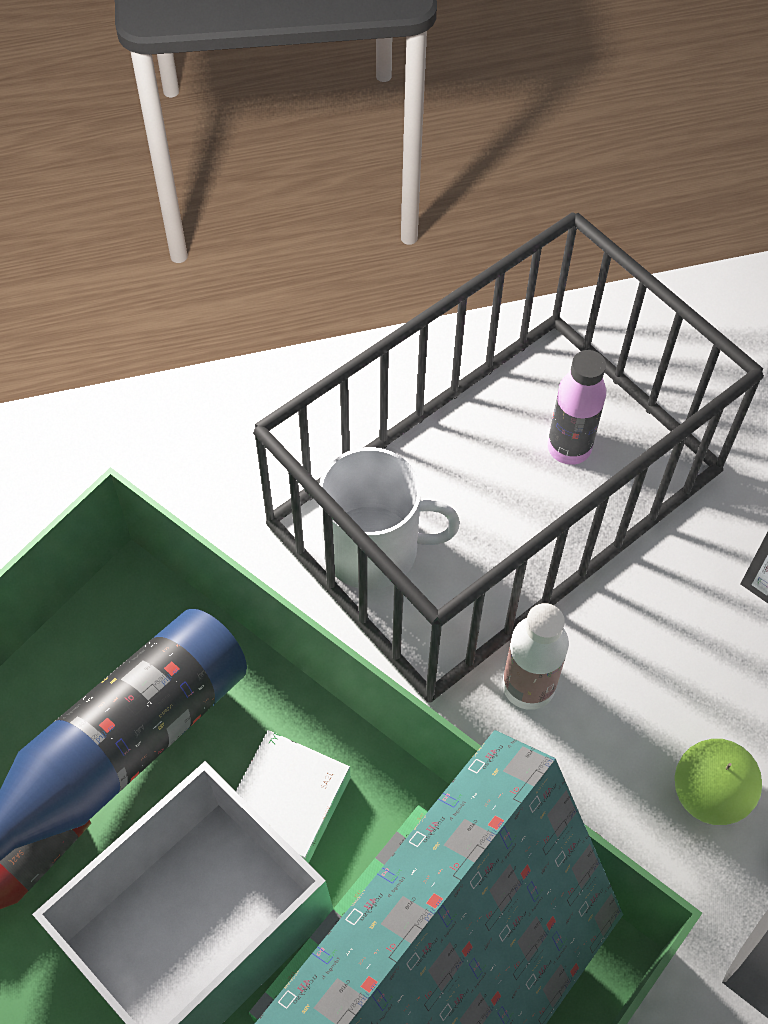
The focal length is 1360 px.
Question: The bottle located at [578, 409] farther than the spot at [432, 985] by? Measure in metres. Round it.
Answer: 0.37

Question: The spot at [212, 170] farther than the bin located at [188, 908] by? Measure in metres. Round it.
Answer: 1.26

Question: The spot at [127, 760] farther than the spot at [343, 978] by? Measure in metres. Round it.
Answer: 0.22

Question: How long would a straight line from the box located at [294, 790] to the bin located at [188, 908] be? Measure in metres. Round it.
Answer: 0.13

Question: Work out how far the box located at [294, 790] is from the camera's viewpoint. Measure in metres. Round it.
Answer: 1.12

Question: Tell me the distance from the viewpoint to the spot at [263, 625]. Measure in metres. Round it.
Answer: 1.18

